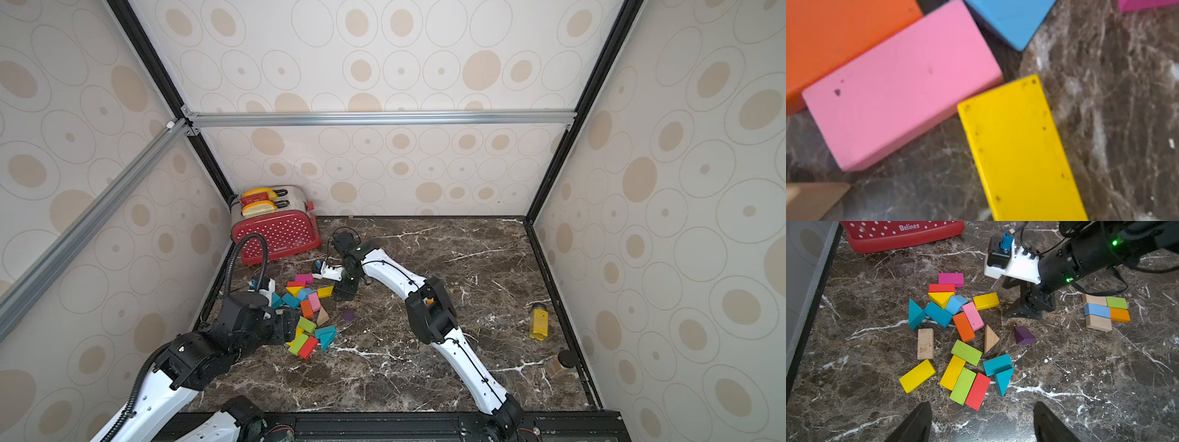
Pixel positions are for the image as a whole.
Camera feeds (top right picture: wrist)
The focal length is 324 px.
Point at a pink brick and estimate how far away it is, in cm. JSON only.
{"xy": [901, 85], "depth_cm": 10.6}
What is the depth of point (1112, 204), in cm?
11.9
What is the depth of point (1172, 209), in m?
0.119
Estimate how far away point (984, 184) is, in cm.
10.6
